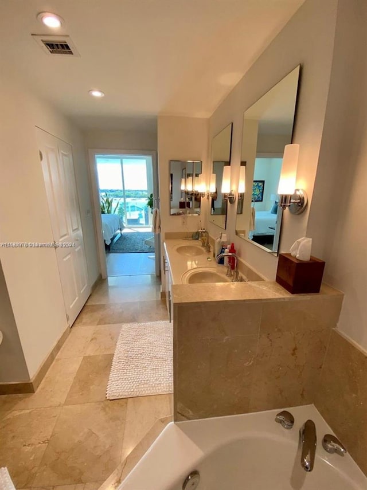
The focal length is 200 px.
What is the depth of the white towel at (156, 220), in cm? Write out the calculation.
Endpoints: (156, 208), (155, 233)
True size: about 37.8 cm
Size in the image = sqrt((156 - 155)^2 + (233 - 208)^2) = 25 px
Distance from the camera = focal length * true size / size in the image = 200 * 37.8 / 25 = 302.4 cm
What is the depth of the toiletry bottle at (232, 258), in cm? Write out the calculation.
Endpoints: (232, 242), (231, 270)
True size: about 22.7 cm
Size in the image = sqrt((232 - 231)^2 + (270 - 242)^2) = 28 px
Distance from the camera = focal length * true size / size in the image = 200 * 22.7 / 28 = 162.1 cm
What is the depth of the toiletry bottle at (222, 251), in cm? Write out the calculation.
Endpoints: (224, 233), (221, 264)
True size: about 29.3 cm
Size in the image = sqrt((224 - 221)^2 + (264 - 233)^2) = 31 px
Distance from the camera = focal length * true size / size in the image = 200 * 29.3 / 31 = 189.0 cm
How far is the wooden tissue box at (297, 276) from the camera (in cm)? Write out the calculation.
Endpoints: (276, 273), (323, 273)
True size: about 21.9 cm
Size in the image = 323 - 276 = 47 px
Distance from the camera = focal length * true size / size in the image = 200 * 21.9 / 47 = 93.2 cm
